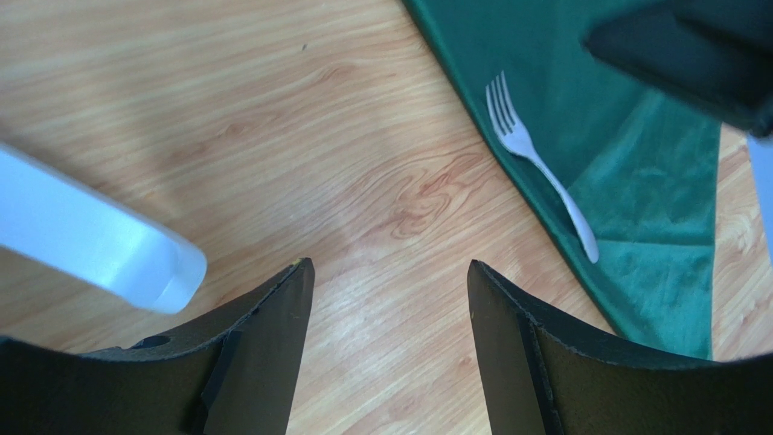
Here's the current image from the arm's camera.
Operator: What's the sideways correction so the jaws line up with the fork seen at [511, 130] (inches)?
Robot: Should be 3 inches to the right.
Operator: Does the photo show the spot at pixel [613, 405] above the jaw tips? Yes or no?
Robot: No.
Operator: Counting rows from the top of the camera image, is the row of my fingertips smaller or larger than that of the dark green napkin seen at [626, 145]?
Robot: The row number is larger for the fingertips.
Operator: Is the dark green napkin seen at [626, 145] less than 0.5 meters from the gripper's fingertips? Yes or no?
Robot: Yes.
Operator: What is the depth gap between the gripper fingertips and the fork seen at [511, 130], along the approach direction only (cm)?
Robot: Close to 13 centimeters.
